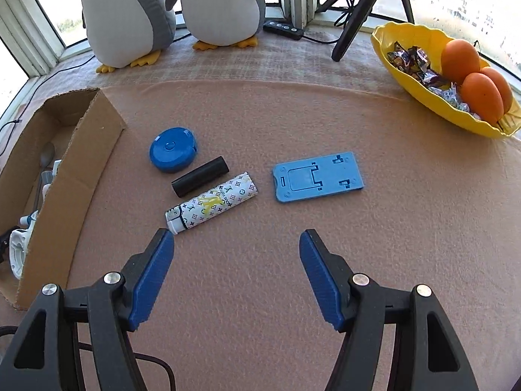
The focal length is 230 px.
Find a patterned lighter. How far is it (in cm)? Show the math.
Location: (187, 215)
Opposite edges: (167, 225), (253, 182)
Size in pixels = √((253 - 167)² + (225 - 182)²) = 96 px
True size ≈ 8.1 cm
Distance = focal length · true size / size in pixels = 230 · 8.1 / 96 = 19.4 cm
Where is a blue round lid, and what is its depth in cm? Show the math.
Location: (173, 149)
Opposite edges: (151, 161), (195, 139)
Size in pixels = √((195 - 151)² + (161 - 139)²) = 49 px
True size ≈ 5.0 cm
Distance = focal length · true size / size in pixels = 230 · 5.0 / 49 = 23.5 cm
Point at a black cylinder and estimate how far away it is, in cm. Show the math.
Location: (216, 167)
Opposite edges: (174, 190), (225, 163)
Size in pixels = √((225 - 174)² + (190 - 163)²) = 58 px
True size ≈ 5.1 cm
Distance = focal length · true size / size in pixels = 230 · 5.1 / 58 = 20.2 cm
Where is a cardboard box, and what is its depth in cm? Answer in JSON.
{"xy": [83, 125], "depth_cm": 19.9}
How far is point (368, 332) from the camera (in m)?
0.05
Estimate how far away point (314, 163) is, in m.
0.20
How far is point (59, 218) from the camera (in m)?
0.18
